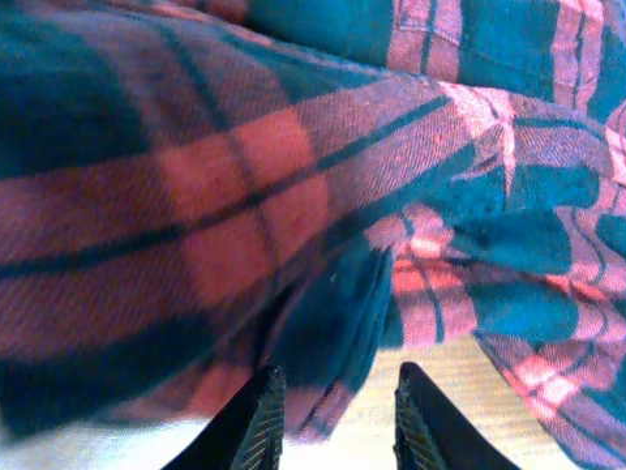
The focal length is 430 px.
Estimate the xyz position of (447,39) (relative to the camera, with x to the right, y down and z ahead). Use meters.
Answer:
(0.050, -0.072, 0.154)

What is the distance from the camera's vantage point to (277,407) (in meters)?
0.088

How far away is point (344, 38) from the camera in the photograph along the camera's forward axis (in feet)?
0.473

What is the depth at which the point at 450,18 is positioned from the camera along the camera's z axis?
153mm

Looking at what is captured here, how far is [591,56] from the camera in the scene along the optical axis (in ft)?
0.594

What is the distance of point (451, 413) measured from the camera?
6.8cm

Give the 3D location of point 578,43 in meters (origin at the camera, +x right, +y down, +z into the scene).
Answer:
(0.115, -0.083, 0.177)

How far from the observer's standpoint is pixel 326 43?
143mm

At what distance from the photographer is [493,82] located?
0.164 m

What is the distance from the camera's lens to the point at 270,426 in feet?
0.267

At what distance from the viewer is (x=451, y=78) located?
157 mm
